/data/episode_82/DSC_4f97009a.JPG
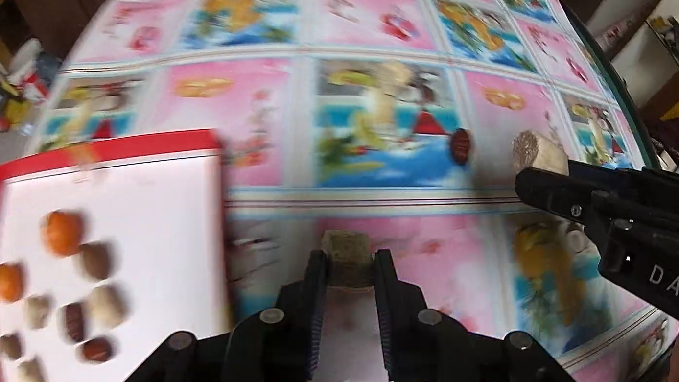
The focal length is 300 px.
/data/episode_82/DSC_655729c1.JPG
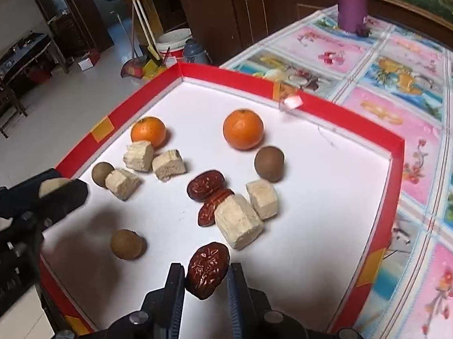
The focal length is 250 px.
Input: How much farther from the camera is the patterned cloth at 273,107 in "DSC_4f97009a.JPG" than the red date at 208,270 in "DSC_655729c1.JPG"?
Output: 11.7 cm
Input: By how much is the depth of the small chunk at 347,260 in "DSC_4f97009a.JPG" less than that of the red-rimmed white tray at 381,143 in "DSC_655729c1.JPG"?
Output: 6.2 cm
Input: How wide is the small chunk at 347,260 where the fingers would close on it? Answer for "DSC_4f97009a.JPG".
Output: roughly 1.7 cm
